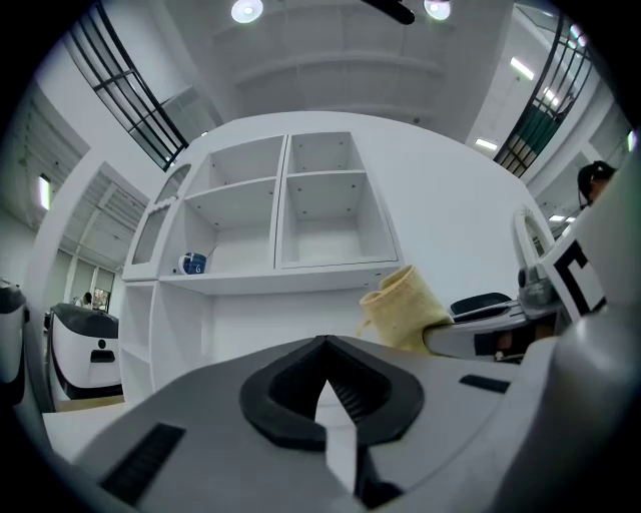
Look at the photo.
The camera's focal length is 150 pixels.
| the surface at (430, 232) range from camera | 617 mm |
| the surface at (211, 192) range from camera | 446 mm |
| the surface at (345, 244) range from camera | 618 mm |
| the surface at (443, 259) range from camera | 569 mm |
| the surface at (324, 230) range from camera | 645 mm |
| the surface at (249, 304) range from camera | 552 mm |
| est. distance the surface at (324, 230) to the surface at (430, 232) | 498 mm |
